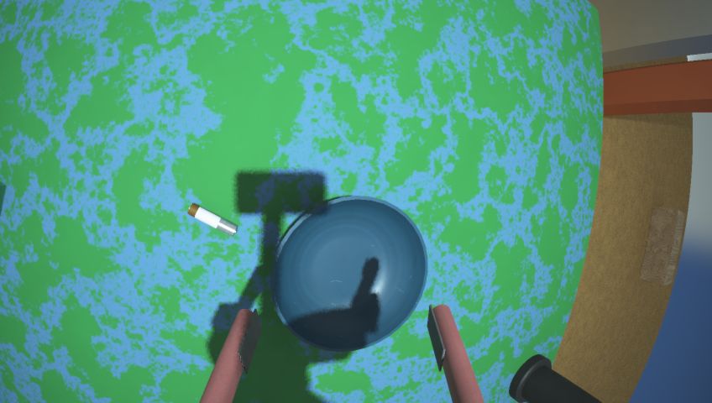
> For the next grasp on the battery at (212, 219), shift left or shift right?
Left
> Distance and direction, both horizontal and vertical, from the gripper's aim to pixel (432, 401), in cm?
Right by 11.2 centimetres; down by 27.7 centimetres
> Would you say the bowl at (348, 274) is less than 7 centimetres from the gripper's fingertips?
No
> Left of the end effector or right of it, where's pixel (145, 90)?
Left
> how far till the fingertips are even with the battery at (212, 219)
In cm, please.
10.8 centimetres
